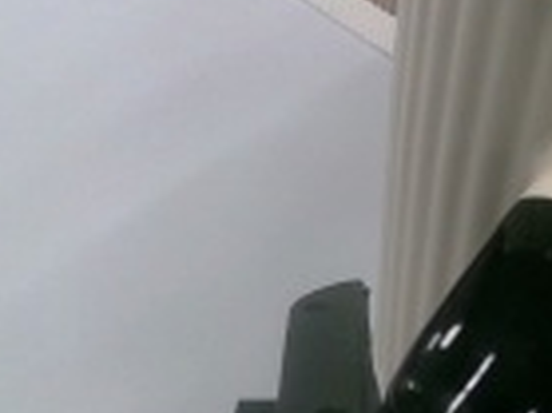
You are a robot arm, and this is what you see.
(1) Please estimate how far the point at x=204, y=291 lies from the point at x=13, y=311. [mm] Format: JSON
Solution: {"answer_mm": 50}
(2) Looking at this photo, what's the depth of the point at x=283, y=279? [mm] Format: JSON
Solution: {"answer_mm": 223}
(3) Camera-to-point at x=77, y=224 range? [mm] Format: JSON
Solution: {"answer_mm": 244}
